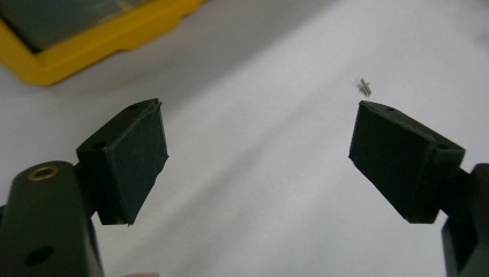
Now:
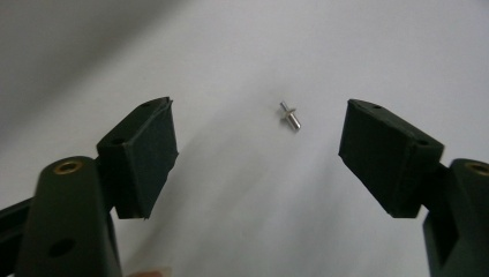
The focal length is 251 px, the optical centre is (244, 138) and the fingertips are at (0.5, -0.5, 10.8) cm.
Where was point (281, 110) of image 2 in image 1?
[361, 82]
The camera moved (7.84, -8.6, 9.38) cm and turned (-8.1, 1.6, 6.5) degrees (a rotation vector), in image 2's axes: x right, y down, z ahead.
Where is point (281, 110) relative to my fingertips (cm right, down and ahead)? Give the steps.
In image 1: (361, 82)
Lens distortion: small
Corrected for the turn = (361, 82) rotated by (8.1, -1.6, -6.5) degrees = (348, 31)
Disparity in y = 31 - 110 = -79 px
Pixels from centre = 31 - 138 = -107 px
Depth = (focal length * move down - pixels from centre * move ahead) / disparity = (251 * (-8.6) - (-107) * 9.38) / (-79) = (-2158.6 - (-1003.66)) / (-79) = -1154.94 / (-79) = 14.6 cm
Right of the camera = (x - centre x) * depth / focal length = (281 - 244) * 14.6 / 251 = 2.2 cm
Down from the camera = (y - centre y) * depth / focal length = (110 - 138) * 14.6 / 251 = -1.6 cm
From the fingertips = (right, down, depth) - fingertips = (2.2, -1.6, 14.6) - (0.5, -0.5, 10.8) = (1.7, -1.1, 3.8) cm
Is that point where the fingertips would close? no
